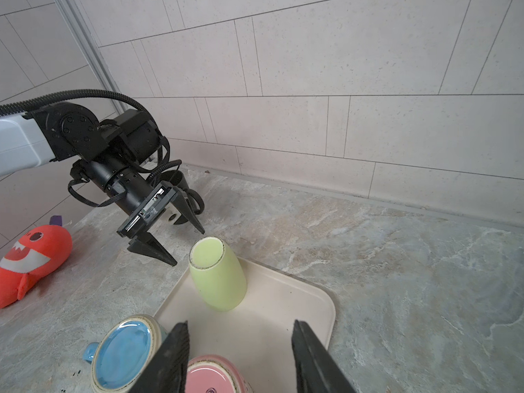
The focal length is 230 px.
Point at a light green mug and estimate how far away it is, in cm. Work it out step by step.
Pixel: (216, 270)
Edge pixels: (202, 238), (231, 309)
Size in pixels = √((231 − 202)² + (309 − 238)²) = 77 px
Actual size ≈ 12.3 cm
Distance = focal length × actual size / size in pixels = 230 × 12.3 / 77 = 36.7 cm
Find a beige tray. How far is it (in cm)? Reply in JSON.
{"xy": [245, 334], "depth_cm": 36.1}
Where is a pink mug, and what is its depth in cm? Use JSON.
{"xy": [214, 375], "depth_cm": 23.1}
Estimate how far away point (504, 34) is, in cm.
28.7
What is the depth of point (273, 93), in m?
0.472
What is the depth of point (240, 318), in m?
0.380
